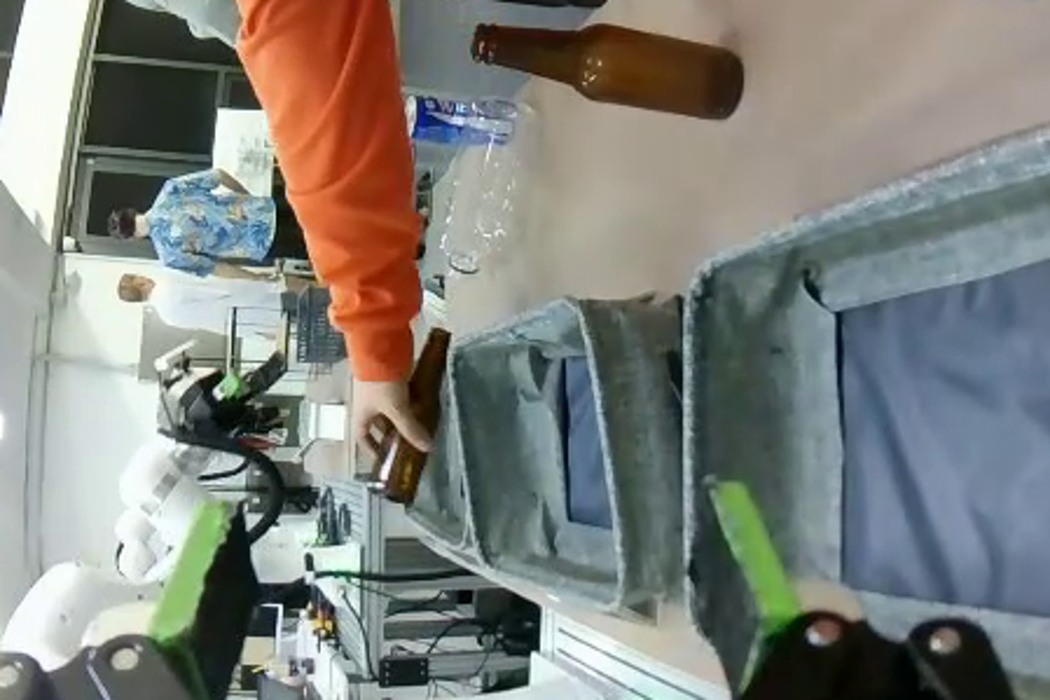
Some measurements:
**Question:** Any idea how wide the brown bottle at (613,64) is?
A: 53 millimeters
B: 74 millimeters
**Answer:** A

